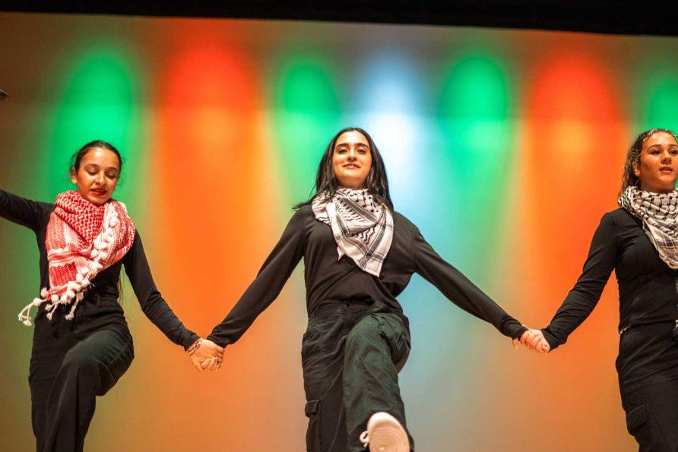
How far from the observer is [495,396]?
451 cm

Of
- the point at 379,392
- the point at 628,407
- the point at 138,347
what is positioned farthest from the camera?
the point at 138,347

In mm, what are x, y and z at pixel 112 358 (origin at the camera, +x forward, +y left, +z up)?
(3244, 834, -487)

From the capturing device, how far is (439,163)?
15.7 ft

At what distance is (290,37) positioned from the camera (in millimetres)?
4920

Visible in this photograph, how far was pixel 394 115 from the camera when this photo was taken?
4846mm

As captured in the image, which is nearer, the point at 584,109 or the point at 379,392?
the point at 379,392

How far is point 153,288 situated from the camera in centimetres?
362

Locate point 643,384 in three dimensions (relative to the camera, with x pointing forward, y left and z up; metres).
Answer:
(3.22, -1.13, -0.58)

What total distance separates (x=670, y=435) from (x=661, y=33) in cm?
278

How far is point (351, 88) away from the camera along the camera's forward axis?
487cm

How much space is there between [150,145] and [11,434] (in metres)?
1.64

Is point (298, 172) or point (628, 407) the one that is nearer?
point (628, 407)

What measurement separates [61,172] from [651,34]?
337 cm

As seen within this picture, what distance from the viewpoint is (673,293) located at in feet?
10.9

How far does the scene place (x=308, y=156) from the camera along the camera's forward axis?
4773 millimetres

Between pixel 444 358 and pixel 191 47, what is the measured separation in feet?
7.16

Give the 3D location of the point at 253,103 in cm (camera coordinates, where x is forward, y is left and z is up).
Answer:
(482, 47, 67)

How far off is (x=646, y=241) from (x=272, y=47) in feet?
7.89

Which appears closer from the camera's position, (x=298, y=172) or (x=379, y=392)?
(x=379, y=392)

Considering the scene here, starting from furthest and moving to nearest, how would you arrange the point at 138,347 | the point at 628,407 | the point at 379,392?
the point at 138,347
the point at 628,407
the point at 379,392

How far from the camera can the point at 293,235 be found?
348 centimetres

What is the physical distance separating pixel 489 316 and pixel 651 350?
2.00ft
